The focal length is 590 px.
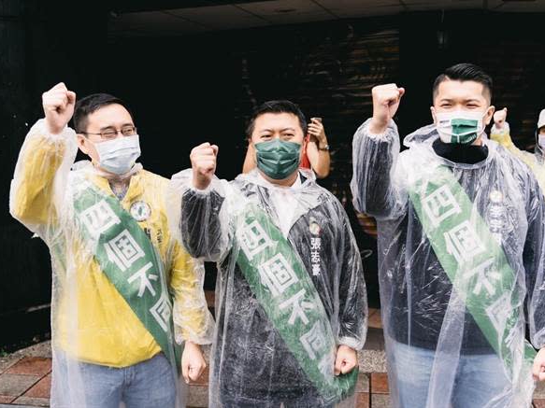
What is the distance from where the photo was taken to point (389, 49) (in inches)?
228

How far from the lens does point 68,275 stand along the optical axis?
2.31 meters

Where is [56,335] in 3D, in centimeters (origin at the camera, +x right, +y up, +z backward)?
(-87, -53, -239)

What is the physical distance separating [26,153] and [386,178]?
4.17 ft

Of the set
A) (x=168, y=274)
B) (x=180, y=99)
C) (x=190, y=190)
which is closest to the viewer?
(x=190, y=190)

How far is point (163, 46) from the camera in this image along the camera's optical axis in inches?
262

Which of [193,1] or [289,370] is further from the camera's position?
[193,1]

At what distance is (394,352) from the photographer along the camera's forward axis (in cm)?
244

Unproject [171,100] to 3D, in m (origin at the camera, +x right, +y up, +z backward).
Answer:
(-1.17, 1.21, -6.86)

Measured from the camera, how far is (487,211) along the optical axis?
7.50ft

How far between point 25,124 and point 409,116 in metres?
3.47

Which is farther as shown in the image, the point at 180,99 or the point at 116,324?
the point at 180,99

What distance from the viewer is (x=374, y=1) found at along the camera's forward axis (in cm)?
514

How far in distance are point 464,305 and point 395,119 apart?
12.5 feet

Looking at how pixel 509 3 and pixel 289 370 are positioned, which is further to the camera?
pixel 509 3

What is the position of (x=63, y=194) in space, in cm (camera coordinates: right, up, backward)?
(-79, 4, -221)

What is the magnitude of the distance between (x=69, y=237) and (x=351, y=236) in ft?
3.71

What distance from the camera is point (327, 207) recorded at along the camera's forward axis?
2.37m

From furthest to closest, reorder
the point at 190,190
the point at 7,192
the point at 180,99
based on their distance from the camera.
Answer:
the point at 180,99
the point at 7,192
the point at 190,190

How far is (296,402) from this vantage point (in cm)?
223

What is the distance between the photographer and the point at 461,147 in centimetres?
236

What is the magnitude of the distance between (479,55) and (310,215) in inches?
163

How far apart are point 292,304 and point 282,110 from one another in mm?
772
